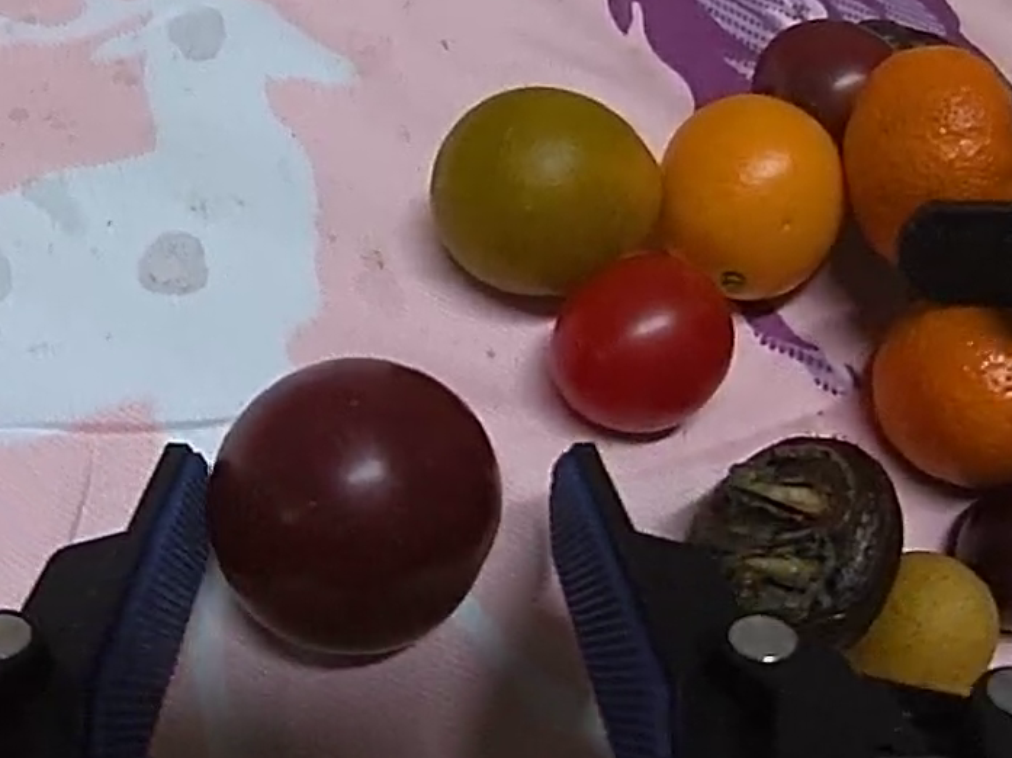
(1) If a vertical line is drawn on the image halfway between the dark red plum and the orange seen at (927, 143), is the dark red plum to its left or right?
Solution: Left
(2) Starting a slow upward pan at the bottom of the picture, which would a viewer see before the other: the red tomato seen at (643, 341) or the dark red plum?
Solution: The dark red plum
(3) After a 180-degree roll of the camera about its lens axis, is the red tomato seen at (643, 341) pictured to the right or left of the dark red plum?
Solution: Left
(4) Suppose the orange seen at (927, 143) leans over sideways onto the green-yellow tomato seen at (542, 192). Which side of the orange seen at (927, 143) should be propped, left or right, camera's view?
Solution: Left
